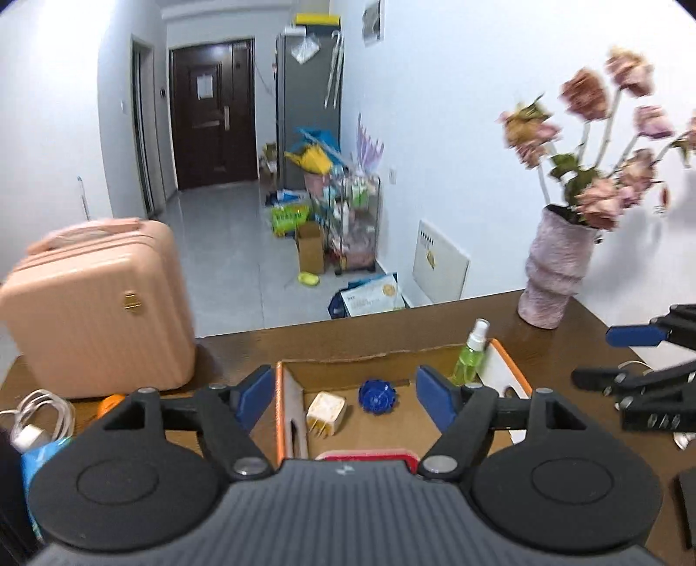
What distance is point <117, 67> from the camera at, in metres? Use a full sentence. The estimated depth of point <117, 67> from the camera is 1.746 m.
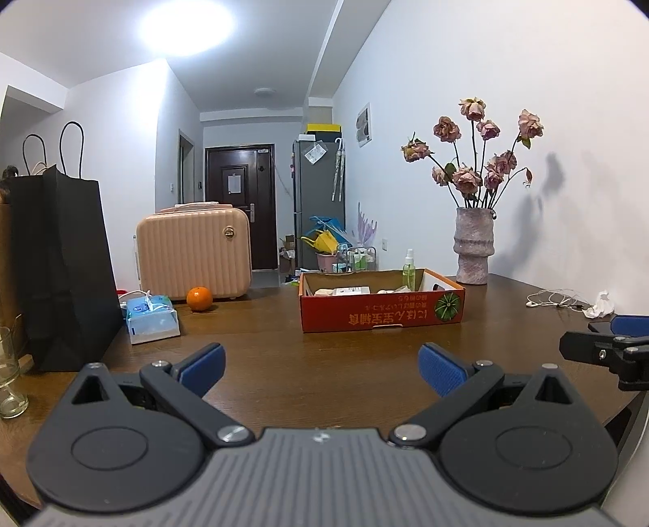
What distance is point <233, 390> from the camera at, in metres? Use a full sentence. The estimated depth of point <233, 390> from the camera is 0.365 m.
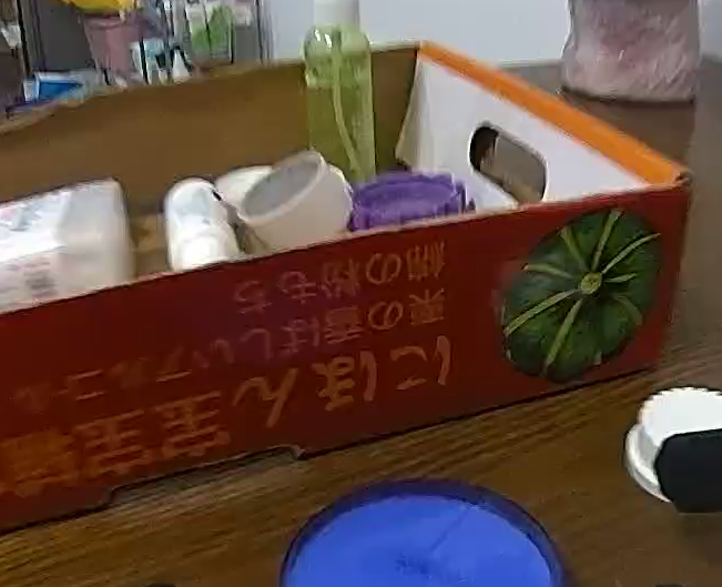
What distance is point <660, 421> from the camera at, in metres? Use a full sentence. The estimated depth of point <660, 421> from the camera is 0.230 m.
